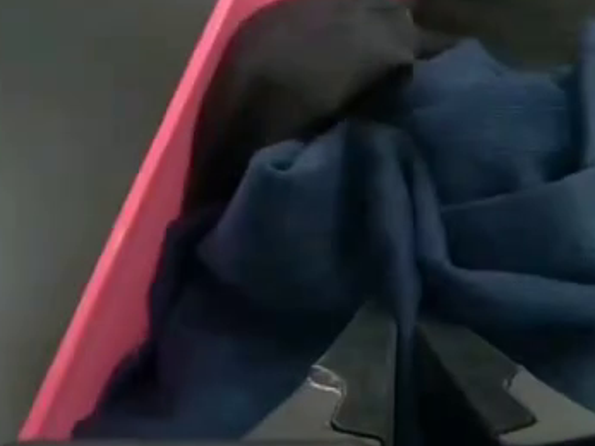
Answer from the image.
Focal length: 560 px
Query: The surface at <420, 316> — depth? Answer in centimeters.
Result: 9.3 cm
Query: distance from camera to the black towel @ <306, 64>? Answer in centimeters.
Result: 10.7 cm
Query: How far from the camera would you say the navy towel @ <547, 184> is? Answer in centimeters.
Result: 9.4 cm
